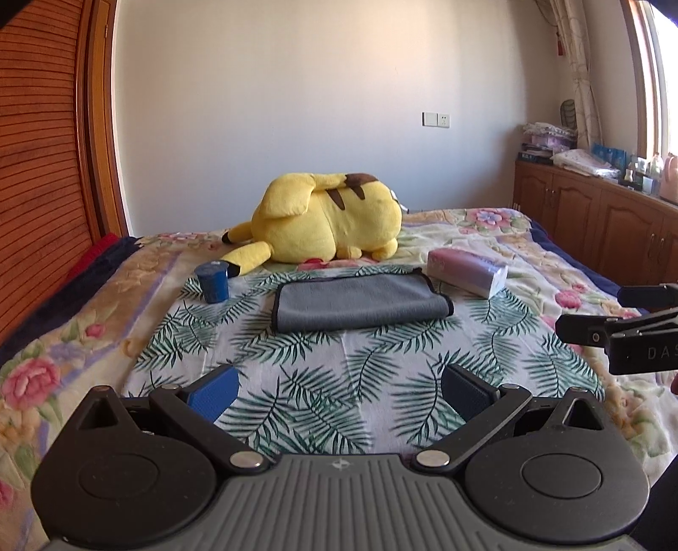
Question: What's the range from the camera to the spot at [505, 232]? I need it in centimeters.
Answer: About 97.0 cm from the camera.

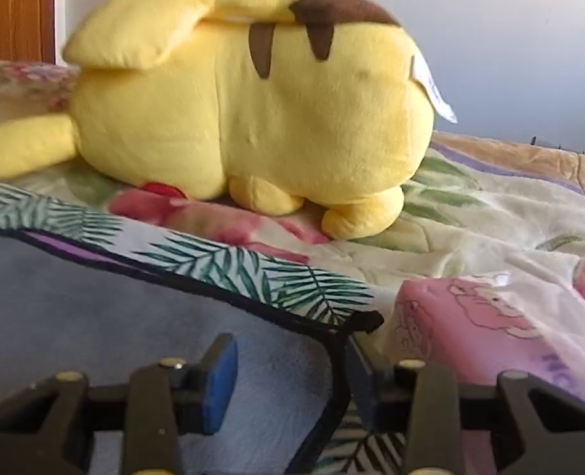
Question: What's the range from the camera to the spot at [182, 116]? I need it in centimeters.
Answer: About 42.3 cm from the camera.

